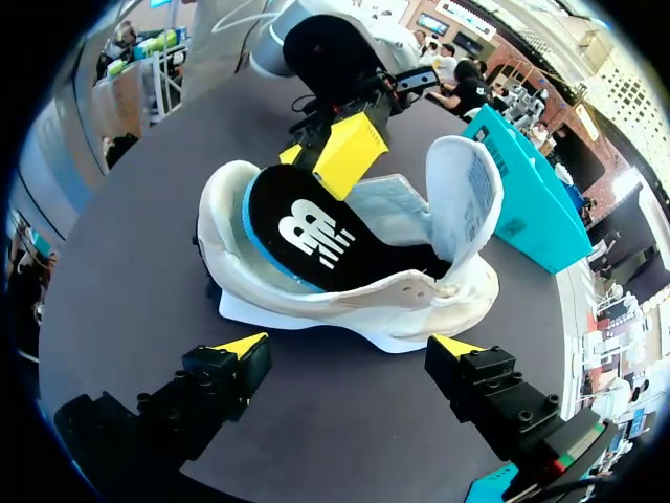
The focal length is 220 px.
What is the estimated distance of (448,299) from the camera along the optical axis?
131mm

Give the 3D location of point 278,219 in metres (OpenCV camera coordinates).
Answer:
(-0.034, -0.018, 0.100)

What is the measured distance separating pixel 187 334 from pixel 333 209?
164 millimetres

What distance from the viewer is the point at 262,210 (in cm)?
9.4

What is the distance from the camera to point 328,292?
11.0 cm

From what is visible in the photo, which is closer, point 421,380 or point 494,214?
point 494,214

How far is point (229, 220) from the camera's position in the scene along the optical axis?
0.095 metres

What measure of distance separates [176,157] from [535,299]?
2.160ft

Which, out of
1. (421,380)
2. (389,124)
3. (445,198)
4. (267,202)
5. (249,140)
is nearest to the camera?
(267,202)

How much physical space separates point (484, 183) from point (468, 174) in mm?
15

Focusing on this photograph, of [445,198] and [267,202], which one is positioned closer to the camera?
[267,202]

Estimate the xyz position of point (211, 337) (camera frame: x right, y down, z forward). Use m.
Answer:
(-0.118, 0.069, 0.153)

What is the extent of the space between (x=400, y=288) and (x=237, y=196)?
9.5 cm

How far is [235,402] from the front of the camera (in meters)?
0.062

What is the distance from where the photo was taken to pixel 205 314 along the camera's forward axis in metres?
0.160

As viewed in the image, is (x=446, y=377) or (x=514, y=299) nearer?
(x=446, y=377)

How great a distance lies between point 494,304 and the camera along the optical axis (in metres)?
0.268

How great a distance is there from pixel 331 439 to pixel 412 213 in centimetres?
19.9

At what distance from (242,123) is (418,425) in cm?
47.3

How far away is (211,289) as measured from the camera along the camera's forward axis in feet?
0.562

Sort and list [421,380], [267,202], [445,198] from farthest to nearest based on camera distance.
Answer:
1. [421,380]
2. [445,198]
3. [267,202]

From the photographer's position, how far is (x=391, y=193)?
0.142 m

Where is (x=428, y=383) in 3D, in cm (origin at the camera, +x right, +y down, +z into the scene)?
(8.2, 13.0, 19.1)
